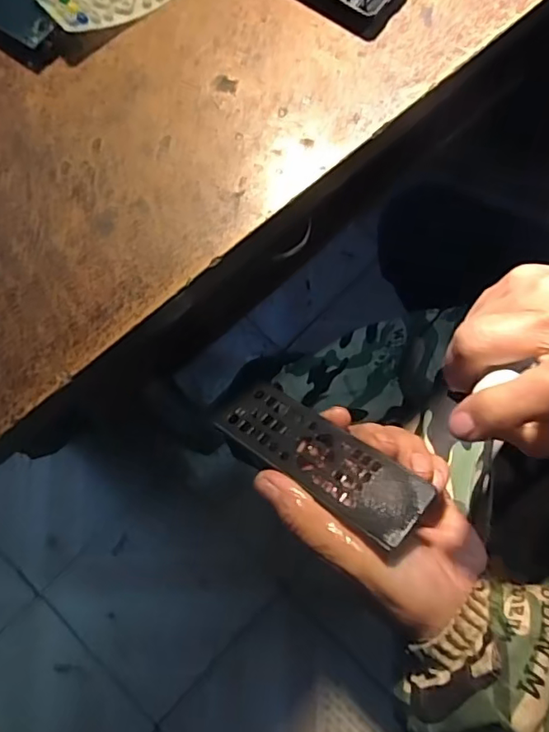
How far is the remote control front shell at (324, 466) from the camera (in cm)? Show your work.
Edges: (226, 400), (416, 525)
Real size ≈ 12.3 cm
Apparent size = √((416 - 226)² + (525 - 400)²) = 227 px
Focal length ≈ 560 px
Distance from the camera = focal length × real size / apparent size = 560 × 12.3 / 227 = 30.3 cm
